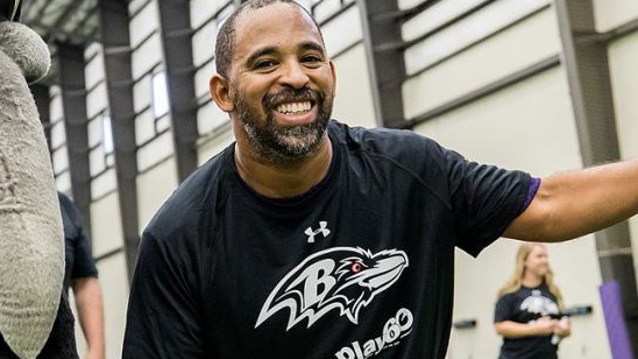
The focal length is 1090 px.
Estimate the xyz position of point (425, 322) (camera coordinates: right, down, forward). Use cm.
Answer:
(24, 33, 250)

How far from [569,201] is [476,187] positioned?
211 millimetres

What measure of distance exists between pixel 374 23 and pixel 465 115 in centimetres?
212

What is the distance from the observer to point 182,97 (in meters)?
22.4

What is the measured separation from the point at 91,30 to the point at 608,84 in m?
16.0

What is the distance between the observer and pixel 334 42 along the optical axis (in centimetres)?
1867

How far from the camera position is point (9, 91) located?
172cm

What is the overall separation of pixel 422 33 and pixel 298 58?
14.8 m

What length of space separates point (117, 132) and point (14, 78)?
24.1 meters

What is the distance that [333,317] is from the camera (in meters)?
2.41

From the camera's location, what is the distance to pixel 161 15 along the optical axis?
73.7ft

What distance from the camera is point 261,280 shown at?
7.79ft

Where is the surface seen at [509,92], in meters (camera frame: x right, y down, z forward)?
(2.66, -1.21, 15.73)

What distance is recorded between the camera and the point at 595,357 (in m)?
15.3

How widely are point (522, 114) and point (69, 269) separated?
1161 cm

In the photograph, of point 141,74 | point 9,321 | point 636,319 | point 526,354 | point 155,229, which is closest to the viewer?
point 9,321

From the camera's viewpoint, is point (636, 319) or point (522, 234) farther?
point (636, 319)

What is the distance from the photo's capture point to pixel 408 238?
2503 mm

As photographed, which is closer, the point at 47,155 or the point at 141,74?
the point at 47,155

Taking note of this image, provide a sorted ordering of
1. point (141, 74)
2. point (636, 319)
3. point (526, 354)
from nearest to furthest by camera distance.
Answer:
point (526, 354) → point (636, 319) → point (141, 74)

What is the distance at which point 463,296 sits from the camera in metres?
17.6

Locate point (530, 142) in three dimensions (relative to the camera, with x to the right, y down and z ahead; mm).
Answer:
(2907, -497, 15476)
